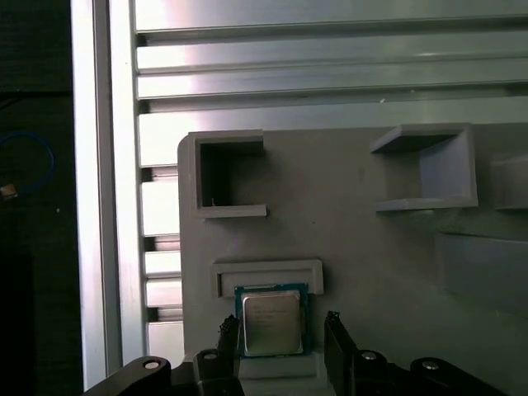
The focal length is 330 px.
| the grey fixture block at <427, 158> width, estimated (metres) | 0.047 |
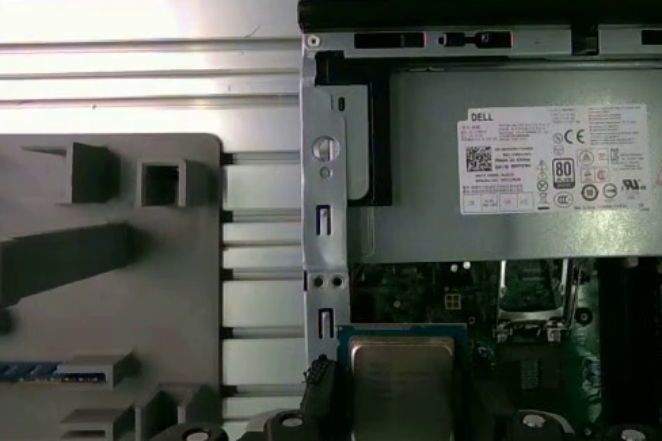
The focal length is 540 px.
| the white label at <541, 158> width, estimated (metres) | 0.042 |
